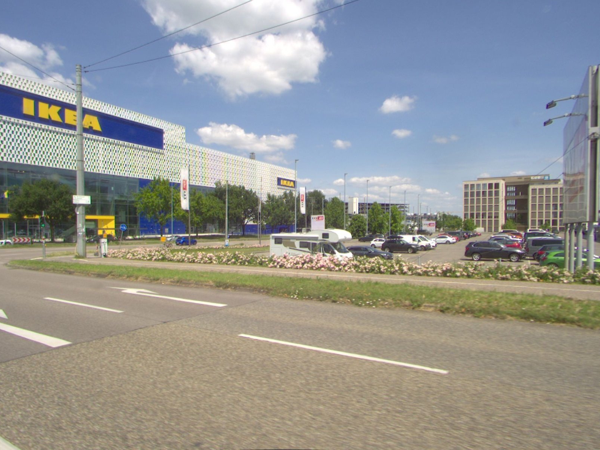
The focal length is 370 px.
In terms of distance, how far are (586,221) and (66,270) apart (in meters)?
18.6

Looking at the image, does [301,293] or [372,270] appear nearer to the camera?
[301,293]

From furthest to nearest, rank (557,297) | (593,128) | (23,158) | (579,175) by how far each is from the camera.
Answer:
(23,158) → (579,175) → (593,128) → (557,297)

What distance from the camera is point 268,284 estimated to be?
1002 cm

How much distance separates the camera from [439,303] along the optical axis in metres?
7.68

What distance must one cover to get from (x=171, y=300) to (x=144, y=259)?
42.3 ft

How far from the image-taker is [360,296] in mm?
8315

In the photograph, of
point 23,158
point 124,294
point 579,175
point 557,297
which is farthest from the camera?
point 23,158

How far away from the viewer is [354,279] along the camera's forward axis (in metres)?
11.5

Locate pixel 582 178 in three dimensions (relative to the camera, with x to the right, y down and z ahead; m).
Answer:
(8.78, -1.39, 11.96)

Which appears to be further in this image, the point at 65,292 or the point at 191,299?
the point at 65,292

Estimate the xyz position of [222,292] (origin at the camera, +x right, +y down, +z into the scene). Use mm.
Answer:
(-2084, 1745, 9757)

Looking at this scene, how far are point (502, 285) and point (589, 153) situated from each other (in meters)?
4.38

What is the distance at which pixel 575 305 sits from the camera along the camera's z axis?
7134mm

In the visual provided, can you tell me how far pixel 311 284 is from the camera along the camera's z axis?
986 cm

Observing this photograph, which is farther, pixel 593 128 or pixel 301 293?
pixel 593 128

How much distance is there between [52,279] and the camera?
12080 millimetres

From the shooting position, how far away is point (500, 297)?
7.87 meters

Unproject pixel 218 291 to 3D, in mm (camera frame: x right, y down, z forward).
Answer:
(-2258, 1763, 9976)

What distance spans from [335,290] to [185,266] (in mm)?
9062

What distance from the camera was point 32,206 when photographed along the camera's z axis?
58761mm

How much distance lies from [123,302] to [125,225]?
97.5 ft

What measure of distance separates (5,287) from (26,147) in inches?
3215
